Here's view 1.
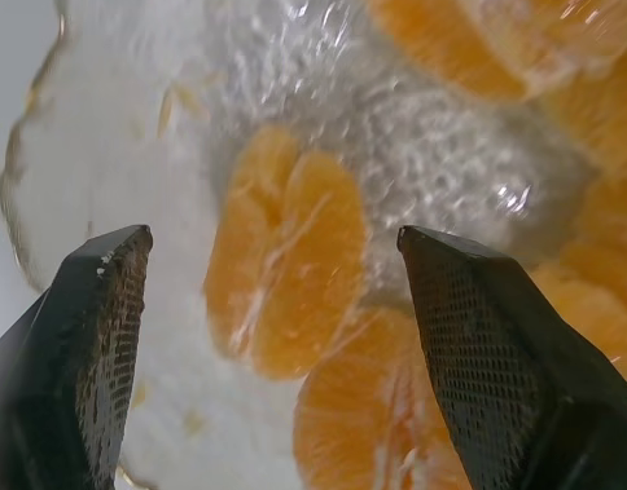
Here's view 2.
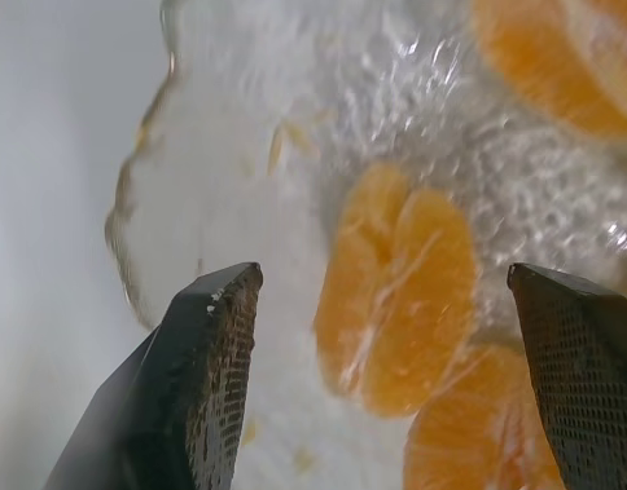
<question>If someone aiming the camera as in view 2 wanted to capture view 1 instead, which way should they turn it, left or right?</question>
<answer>Right.</answer>
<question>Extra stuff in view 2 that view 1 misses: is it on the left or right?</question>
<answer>Left.</answer>
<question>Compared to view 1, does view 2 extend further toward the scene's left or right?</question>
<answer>Left.</answer>
